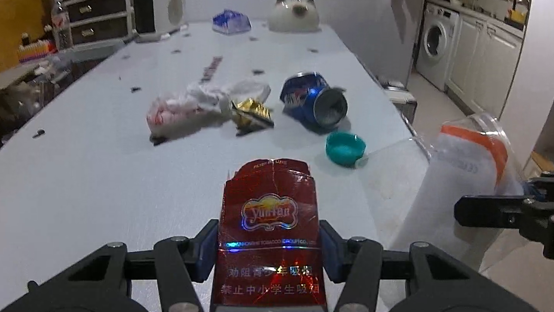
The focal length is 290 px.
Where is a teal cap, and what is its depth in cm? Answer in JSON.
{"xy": [346, 149], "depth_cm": 36.0}
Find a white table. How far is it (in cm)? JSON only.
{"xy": [75, 178], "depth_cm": 30.6}
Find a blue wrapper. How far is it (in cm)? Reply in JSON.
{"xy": [230, 23], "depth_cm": 83.8}
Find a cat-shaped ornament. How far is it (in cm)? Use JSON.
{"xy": [295, 15], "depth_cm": 84.9}
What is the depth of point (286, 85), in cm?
43.4
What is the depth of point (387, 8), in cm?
98.9
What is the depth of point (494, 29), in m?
1.534
